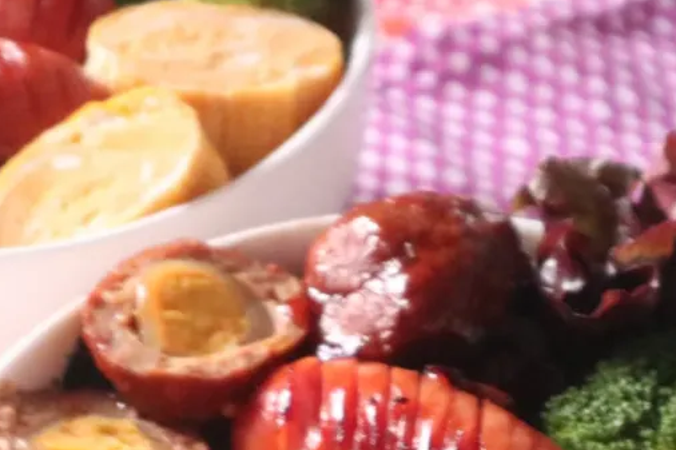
How far off is the spot at pixel x=620, y=190 from the spot at pixel x=632, y=107? I need it in centimeters.
=> 14.9
How far off is the spot at pixel x=321, y=68 from the egg yolk located at x=194, y=310? I need it in centimeters.
=> 9.2
Estimate the camera's range to the egg yolk located at x=194, y=310. I need it in centimeters.
=> 47.5
So how far away from us is the spot at pixel x=632, y=107 in this picture? I need it in centimeters.
=> 65.4
